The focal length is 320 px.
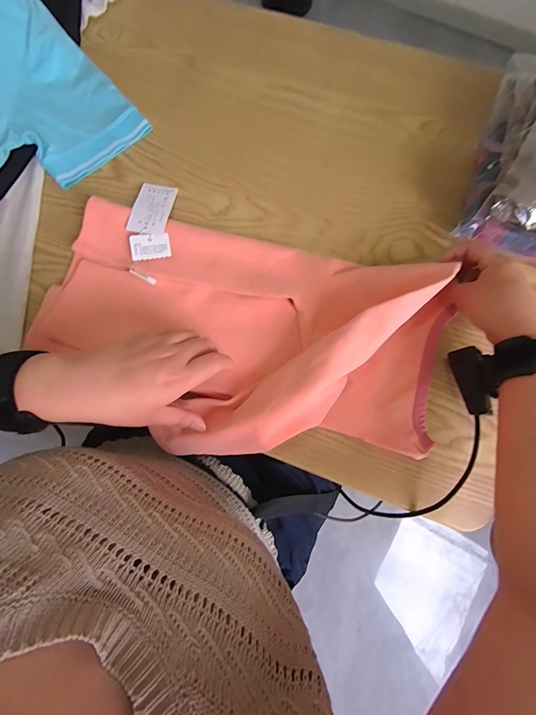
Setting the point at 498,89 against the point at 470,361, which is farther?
the point at 498,89

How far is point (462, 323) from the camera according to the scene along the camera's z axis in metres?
0.372

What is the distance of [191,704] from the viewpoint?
5.99 inches

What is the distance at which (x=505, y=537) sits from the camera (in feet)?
0.805

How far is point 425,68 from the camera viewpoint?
0.440 metres

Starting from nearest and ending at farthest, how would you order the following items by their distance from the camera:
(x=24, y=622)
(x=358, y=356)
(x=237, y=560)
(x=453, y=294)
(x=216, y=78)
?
(x=24, y=622)
(x=237, y=560)
(x=358, y=356)
(x=453, y=294)
(x=216, y=78)

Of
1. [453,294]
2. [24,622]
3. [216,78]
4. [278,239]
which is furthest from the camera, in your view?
[216,78]

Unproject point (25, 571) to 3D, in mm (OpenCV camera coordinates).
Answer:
(-127, 111, 165)

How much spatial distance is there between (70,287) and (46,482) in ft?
0.826

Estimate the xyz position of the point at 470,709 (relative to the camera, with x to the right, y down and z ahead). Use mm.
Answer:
(111, 194, 175)

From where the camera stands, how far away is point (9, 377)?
9.21 inches

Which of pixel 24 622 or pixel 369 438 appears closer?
pixel 24 622

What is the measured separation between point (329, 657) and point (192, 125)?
53.02 inches

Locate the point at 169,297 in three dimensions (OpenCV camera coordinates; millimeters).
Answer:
(-116, -71, 376)

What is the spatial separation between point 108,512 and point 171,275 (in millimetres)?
262

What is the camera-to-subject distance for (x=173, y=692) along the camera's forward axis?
153mm

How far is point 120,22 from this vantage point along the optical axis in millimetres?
481

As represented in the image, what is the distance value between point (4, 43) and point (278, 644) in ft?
2.387

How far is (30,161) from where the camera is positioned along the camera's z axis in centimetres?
41.5

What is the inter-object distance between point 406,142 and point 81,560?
0.565 metres

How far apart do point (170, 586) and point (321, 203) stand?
16.60 inches

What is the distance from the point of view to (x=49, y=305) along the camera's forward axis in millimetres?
372

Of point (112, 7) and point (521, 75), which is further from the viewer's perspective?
point (112, 7)
